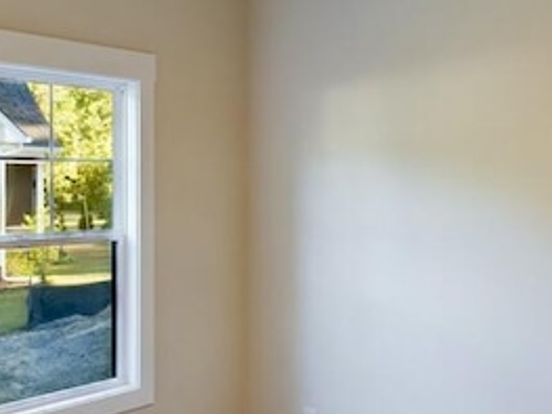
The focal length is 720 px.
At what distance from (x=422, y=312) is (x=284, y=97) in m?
1.30

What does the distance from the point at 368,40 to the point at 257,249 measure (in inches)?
50.0

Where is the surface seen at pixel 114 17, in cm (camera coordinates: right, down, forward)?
(-75, -88, 327)

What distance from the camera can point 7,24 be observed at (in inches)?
113

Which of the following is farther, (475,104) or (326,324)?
(326,324)

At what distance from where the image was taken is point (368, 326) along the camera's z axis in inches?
136

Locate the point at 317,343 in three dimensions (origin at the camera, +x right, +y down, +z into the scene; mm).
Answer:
(206, 668, 3662)

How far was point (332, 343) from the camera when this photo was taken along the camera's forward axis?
3598mm

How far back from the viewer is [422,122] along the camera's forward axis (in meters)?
3.20

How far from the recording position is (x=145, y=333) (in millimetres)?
3478

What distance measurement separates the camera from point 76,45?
122 inches

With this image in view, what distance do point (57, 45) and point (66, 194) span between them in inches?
27.0

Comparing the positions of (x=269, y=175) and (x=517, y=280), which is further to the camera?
(x=269, y=175)

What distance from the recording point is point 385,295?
3.38 m

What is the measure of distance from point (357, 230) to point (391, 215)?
0.68 feet

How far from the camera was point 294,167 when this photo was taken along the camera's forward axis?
3724mm

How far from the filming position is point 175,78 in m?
3.55

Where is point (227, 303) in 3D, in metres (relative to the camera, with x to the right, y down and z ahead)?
(-0.26, 0.50, 3.89)

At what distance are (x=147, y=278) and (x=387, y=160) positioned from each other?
4.15 ft

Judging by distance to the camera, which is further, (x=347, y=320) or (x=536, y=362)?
(x=347, y=320)

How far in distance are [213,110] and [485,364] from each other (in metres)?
1.80
